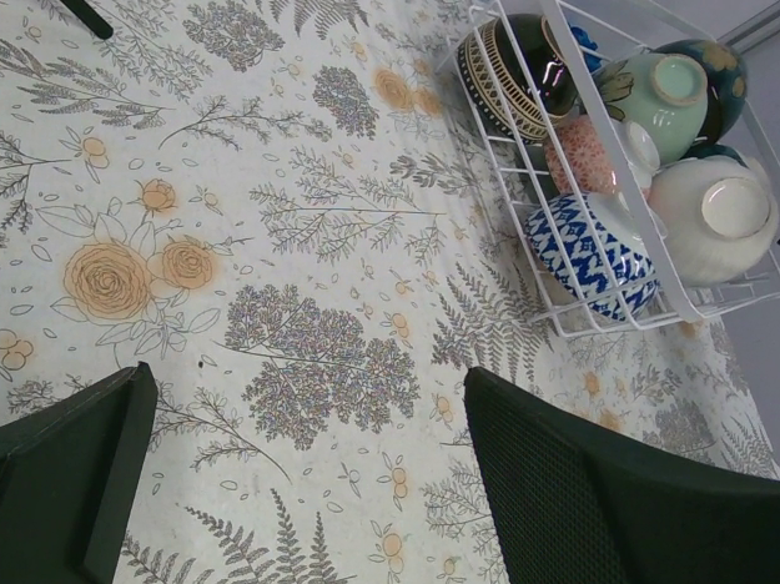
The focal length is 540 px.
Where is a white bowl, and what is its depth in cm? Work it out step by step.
Position in the image: (713, 202)
Edge pixels: (695, 159), (741, 274)
Size in the image = sqrt((741 - 695)**2 + (274 - 159)**2) = 124 px
Actual size ~ 11.0 cm
Depth = focal length * actual size / size in the image = 540 * 11.0 / 124 = 47.9 cm
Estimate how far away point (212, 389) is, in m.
0.259
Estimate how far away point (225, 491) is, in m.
0.245
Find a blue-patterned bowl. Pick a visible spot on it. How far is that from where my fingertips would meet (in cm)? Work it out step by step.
Where the fingertips would meet: pixel (305, 373), depth ~ 14.9 cm
Blue-patterned bowl: pixel (613, 223), depth ~ 39.0 cm
Forward = object depth - fingertip depth = 39.0 - 14.9 = 24.1 cm
Right of the fingertips ~ 22.2 cm
Down from the fingertips ~ -7.8 cm
Distance = sqrt(forward**2 + right**2 + down**2) = sqrt(24.1**2 + 22.2**2 + (-7.8)**2) = 33.7 cm
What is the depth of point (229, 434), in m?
0.255
